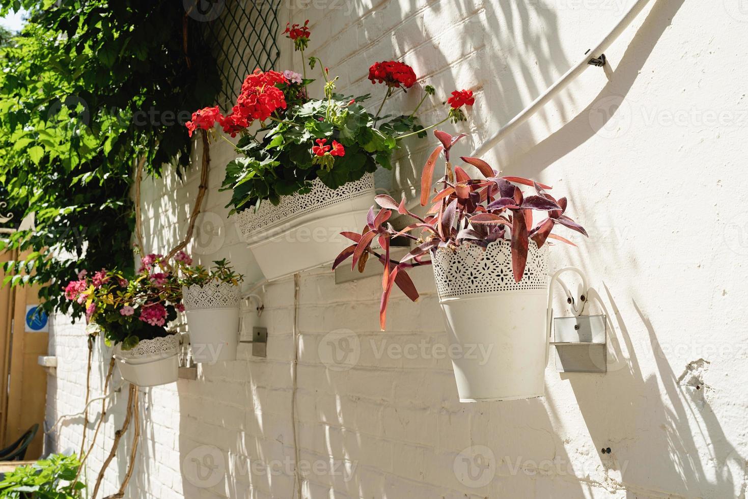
> Camera distance of point (278,212)? A rough figure will do.
About 1264 mm
> Camera distance of the hanging flower pot at (476,270)? A rough figure will do.
About 982 mm
> Camera distance of the small white planter at (494,320)? A rough figure will do.
About 981 mm
